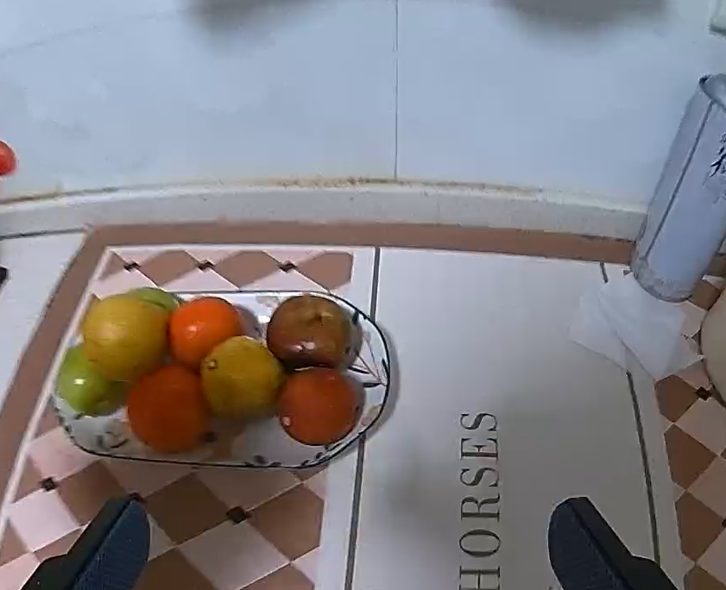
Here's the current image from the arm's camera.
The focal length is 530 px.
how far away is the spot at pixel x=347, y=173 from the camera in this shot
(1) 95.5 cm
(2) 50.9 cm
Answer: (2) 50.9 cm
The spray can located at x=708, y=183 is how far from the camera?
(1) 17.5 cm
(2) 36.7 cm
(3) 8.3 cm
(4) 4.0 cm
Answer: (2) 36.7 cm
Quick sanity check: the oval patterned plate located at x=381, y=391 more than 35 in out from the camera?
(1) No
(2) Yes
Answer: (1) No
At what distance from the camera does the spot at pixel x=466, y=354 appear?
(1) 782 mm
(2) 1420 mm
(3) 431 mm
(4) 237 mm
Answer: (3) 431 mm
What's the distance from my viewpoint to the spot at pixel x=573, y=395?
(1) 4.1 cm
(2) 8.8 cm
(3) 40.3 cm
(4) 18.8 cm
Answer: (3) 40.3 cm
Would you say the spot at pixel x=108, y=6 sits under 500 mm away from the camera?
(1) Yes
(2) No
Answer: (1) Yes
